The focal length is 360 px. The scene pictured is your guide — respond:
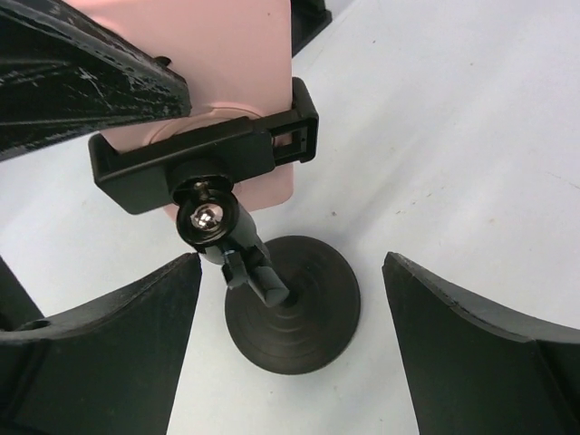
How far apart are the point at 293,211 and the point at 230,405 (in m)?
0.171

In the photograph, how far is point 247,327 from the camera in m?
0.291

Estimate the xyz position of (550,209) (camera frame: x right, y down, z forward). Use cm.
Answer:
(21.5, -0.9, 29.4)

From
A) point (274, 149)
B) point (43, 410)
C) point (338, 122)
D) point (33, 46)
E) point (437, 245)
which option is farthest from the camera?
point (338, 122)

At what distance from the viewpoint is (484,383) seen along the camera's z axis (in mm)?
70

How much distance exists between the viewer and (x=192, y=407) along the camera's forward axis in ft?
0.921

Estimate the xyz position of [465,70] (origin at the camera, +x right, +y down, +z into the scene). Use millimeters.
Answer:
(177, -156, 363)

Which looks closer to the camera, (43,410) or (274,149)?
(43,410)

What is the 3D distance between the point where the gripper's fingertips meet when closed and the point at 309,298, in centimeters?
14.7

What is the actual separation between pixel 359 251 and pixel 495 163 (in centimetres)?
14.9

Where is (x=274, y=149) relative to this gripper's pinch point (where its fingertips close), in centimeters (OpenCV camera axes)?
(-0.8, -4.8, 1.0)

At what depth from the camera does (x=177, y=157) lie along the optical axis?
13.6 cm

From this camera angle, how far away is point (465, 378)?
0.079 m

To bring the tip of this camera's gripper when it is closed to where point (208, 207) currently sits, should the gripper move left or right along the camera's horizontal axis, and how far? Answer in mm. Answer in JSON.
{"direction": "left", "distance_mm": 32}

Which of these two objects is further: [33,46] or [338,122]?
[338,122]

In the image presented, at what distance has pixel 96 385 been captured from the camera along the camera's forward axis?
0.236 feet

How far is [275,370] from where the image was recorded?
0.908 feet

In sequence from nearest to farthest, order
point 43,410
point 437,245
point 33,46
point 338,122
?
point 43,410 < point 33,46 < point 437,245 < point 338,122

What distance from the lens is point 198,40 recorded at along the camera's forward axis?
0.107m

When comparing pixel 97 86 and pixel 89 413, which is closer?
pixel 89 413

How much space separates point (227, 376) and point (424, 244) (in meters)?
0.196

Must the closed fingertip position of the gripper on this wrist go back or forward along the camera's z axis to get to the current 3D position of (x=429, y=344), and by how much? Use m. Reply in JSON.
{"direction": "back", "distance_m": 0.050}

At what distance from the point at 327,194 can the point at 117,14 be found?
0.828 feet

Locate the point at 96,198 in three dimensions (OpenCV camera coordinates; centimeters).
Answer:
(-21.2, -2.4, 37.7)

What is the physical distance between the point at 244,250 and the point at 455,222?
0.732ft

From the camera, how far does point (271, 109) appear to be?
141mm

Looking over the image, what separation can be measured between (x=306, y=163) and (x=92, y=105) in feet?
0.840
